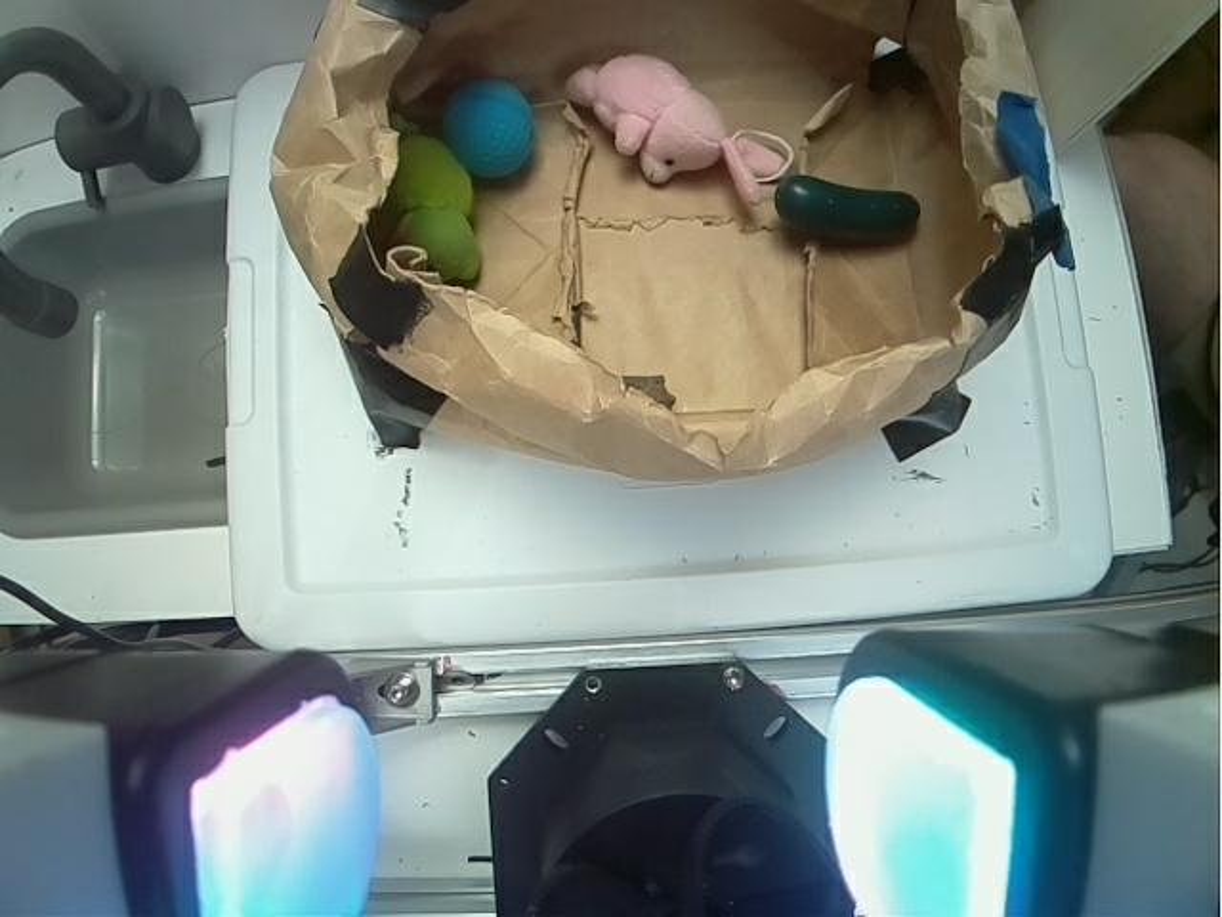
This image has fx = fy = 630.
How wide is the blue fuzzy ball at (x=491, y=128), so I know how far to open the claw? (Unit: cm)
4.1 centimeters
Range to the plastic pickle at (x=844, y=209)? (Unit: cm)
26.6 centimeters
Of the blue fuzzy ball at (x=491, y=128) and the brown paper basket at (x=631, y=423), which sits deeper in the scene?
the blue fuzzy ball
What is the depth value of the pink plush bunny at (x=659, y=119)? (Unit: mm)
271 millimeters
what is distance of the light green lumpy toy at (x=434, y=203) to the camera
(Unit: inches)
10.6 inches
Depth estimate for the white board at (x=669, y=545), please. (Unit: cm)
28.3 centimeters
